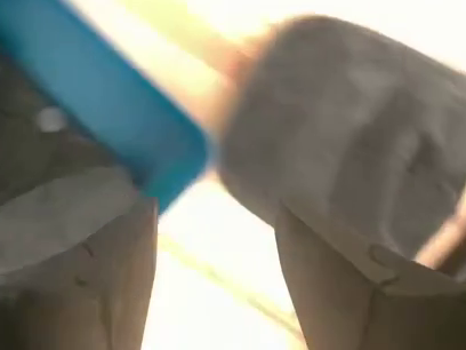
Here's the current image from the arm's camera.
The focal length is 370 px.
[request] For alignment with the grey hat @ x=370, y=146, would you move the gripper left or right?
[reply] right
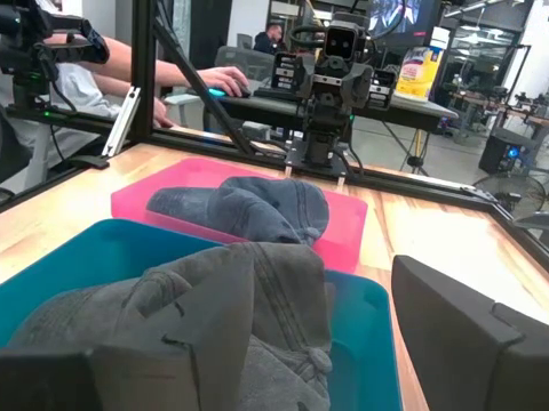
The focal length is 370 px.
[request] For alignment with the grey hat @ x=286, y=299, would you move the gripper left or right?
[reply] left
